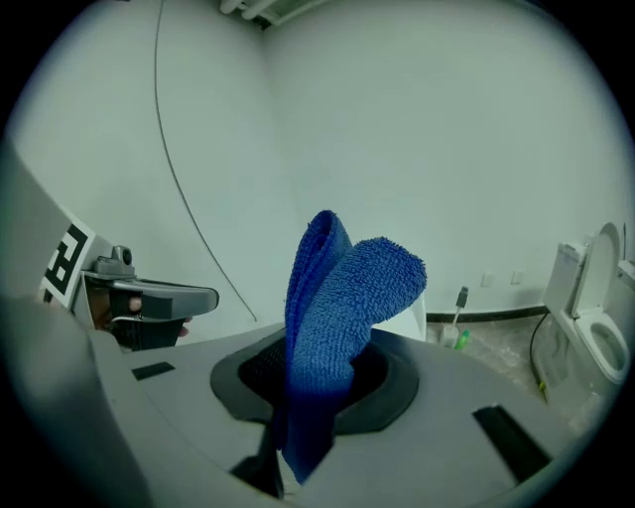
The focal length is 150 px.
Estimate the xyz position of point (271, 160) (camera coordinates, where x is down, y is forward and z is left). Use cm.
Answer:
(-59.4, 86.9, 30.3)

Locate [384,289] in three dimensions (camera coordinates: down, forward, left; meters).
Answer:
(0.018, 0.068, -0.032)

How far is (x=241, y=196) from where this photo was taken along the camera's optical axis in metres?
0.69

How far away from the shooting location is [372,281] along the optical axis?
0.231ft

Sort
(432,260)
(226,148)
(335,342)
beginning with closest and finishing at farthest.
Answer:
(335,342)
(226,148)
(432,260)

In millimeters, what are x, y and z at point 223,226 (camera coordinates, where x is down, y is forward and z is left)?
(-110, 604, 421)

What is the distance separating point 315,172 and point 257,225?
47.0 centimetres

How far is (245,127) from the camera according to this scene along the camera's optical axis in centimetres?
65.7

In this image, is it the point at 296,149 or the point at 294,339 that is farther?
the point at 296,149

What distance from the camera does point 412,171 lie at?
25.33 inches

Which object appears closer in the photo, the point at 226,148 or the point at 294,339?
the point at 294,339

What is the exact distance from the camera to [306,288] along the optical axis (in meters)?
0.08

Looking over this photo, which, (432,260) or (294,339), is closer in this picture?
(294,339)

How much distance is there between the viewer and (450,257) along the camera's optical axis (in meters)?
0.70

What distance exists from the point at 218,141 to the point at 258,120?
1.230 ft

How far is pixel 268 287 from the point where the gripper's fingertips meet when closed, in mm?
814

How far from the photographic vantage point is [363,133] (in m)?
0.66

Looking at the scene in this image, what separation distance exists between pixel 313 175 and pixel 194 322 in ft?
3.18

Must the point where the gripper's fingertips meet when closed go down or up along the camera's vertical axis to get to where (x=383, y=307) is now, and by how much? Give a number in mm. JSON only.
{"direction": "up", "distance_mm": 26}

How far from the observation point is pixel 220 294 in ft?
1.90

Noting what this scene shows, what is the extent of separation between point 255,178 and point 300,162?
307 millimetres

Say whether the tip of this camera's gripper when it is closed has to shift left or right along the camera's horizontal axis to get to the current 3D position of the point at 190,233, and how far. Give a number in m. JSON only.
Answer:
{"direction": "left", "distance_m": 0.478}

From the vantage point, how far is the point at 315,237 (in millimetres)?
91

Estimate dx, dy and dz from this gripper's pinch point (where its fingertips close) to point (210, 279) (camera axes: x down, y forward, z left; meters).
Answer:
(0.064, 0.438, 0.439)

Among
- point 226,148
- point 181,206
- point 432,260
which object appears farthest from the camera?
point 432,260

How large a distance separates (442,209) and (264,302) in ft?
3.63

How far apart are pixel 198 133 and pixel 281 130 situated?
55.3 centimetres
